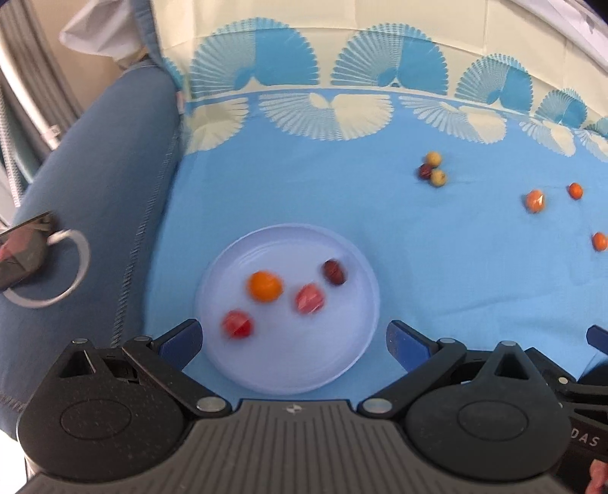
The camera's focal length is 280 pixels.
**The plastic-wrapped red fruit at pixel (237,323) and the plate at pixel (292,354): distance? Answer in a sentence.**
The distance is about 68 millimetres.

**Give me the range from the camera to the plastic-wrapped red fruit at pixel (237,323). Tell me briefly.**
292 millimetres, roughly.

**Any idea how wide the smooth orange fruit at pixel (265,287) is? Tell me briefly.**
About 39 millimetres across.

